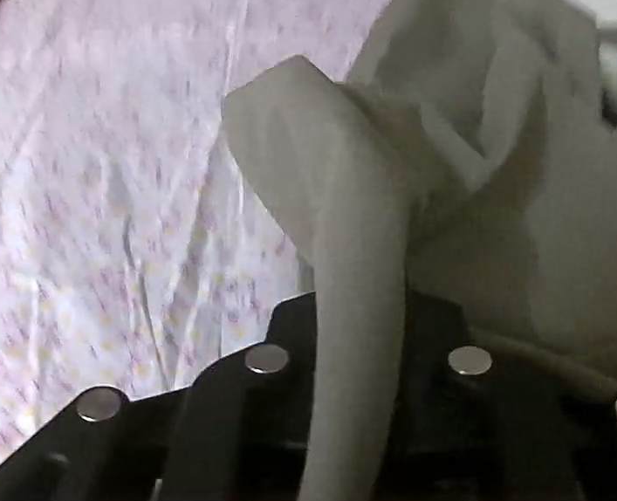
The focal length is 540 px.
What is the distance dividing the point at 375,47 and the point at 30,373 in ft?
0.807

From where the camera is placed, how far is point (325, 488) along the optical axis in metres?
0.073

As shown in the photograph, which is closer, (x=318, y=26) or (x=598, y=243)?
(x=598, y=243)

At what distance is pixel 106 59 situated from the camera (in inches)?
11.90

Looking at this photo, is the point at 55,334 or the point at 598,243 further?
the point at 55,334

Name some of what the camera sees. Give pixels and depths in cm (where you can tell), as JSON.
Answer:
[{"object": "garment", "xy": [610, 229]}, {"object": "sheet", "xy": [60, 194], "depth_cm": 24.0}]

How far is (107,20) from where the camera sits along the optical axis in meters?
0.328

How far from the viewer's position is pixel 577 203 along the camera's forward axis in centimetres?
17.6

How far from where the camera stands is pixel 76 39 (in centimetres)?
31.4

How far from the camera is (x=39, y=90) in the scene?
284 millimetres

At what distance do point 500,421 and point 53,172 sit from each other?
0.796 ft

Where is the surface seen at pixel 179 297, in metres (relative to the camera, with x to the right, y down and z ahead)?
(-0.052, 0.020, 0.214)

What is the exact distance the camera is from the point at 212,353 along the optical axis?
20.0 centimetres

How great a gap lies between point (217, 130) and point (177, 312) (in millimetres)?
104

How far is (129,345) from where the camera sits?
200mm

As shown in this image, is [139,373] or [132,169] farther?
[132,169]

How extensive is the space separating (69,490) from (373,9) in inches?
13.89

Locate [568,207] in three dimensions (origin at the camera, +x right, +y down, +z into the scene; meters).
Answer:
(0.091, -0.012, 0.175)
